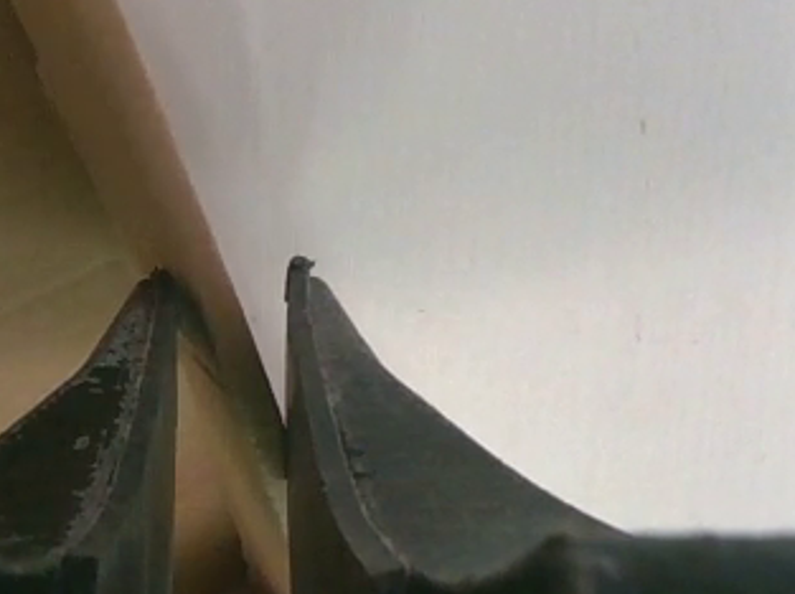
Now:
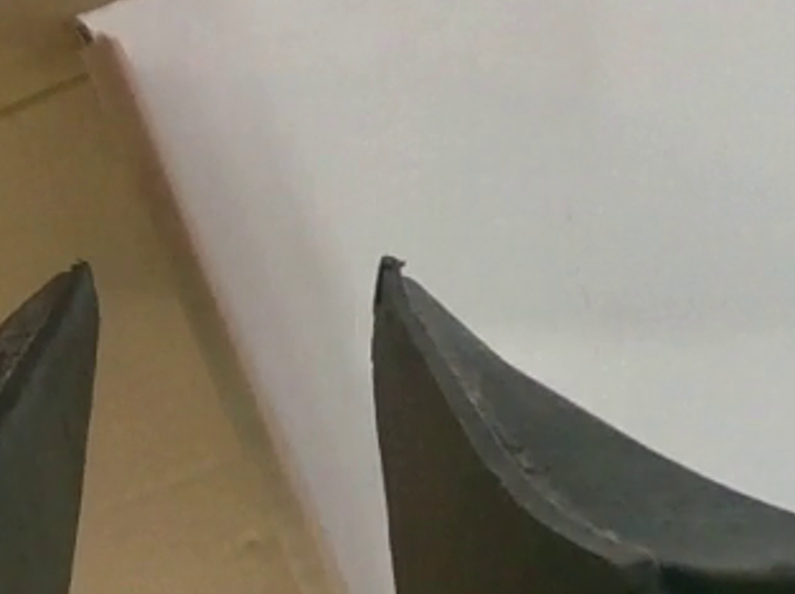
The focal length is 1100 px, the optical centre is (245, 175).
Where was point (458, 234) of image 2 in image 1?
[516, 63]
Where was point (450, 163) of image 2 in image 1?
out of view
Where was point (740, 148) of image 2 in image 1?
out of view
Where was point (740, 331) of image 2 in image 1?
[769, 166]
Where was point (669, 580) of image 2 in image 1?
on the gripper
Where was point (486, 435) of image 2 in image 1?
on the gripper
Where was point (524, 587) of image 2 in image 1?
on the gripper
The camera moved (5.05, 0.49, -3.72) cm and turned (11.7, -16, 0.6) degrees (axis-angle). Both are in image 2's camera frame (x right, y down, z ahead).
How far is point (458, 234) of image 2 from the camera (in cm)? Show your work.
Same point in image 1: (516, 63)
Lens distortion: small
Without the rotation = (516, 63) rotated by (-11.7, 16, -0.6) degrees = (877, 285)
Disparity in x = 877 - 458 = 419 px
Pixels from centre = 877 - 245 = 632 px
Depth = (focal length * move right - pixels from centre * move ahead) / disparity = (1100 * 5.05 - 632 * (-3.72)) / 419 = (5555 - (-2351.04)) / 419 = 7906.04 / 419 = 18.9 cm
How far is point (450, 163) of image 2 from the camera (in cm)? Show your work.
Same point in image 1: out of view, so can't triangulate
Depth by eye: about 18.9 cm
